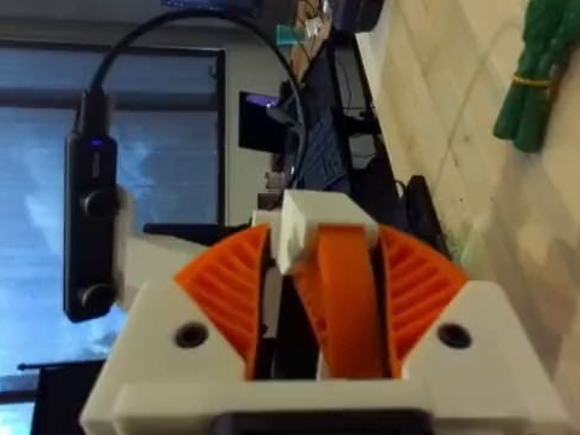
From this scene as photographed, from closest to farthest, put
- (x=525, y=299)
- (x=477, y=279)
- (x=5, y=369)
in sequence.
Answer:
(x=525, y=299) → (x=477, y=279) → (x=5, y=369)

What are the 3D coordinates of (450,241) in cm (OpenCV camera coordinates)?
(15.1, 2.2, 41.1)

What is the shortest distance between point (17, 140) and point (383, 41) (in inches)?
82.41

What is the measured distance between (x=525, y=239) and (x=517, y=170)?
50mm

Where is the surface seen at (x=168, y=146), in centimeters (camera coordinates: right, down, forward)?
(-62.4, -36.6, 230.4)

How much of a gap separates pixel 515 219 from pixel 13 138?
237.0cm

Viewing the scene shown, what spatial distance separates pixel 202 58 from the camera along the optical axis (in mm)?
2598

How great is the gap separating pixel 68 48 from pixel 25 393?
1759mm

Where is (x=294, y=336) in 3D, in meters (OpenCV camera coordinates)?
(0.002, 0.063, 0.237)

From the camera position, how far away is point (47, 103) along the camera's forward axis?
225.8 centimetres

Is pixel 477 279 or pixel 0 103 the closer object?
pixel 477 279

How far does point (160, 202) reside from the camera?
2162 millimetres

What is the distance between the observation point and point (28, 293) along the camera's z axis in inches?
71.58

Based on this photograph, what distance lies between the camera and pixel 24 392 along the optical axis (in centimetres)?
164.1

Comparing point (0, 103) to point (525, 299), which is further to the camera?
point (0, 103)

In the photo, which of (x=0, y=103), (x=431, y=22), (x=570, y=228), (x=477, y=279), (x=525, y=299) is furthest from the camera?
(x=0, y=103)

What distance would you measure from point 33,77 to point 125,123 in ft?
1.69

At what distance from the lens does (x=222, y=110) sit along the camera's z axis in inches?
94.79

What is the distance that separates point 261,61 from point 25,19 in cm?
123.3

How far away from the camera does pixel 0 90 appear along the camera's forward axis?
224.5 centimetres

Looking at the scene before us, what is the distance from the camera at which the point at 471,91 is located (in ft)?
1.22

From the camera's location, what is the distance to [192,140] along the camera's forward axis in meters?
2.34

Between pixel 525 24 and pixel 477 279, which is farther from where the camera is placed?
pixel 477 279
